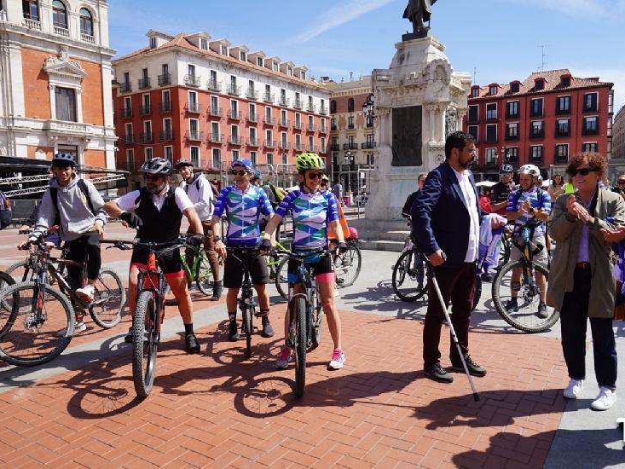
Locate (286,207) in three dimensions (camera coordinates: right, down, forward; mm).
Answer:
(-253, -272, 4892)

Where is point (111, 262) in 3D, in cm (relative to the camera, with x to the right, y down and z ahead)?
(-458, 63, 1136)

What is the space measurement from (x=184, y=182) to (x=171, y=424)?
555cm

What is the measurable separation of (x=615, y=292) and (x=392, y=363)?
2.14m

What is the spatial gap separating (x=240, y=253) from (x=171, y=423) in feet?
6.89

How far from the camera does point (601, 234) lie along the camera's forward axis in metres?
3.46

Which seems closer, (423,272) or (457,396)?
(457,396)

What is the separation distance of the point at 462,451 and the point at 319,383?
1.55 m

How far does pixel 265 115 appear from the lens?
55.6 meters

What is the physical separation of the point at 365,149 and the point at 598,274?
62.7 metres

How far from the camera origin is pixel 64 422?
151 inches

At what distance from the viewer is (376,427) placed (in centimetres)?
355

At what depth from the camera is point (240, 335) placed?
5.81 metres

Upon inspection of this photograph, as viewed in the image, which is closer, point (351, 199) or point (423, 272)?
point (423, 272)

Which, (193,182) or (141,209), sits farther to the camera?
(193,182)

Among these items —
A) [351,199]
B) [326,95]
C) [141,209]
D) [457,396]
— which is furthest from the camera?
[326,95]

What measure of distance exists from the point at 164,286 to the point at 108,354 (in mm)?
1133

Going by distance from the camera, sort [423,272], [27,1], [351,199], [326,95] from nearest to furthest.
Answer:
[423,272] → [27,1] → [351,199] → [326,95]

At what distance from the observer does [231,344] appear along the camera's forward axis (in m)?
5.56

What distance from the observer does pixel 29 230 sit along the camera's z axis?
18.5ft

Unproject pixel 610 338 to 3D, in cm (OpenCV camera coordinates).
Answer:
(236, 82, 364)

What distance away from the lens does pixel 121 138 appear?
52.1 metres

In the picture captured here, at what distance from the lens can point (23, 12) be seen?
113ft
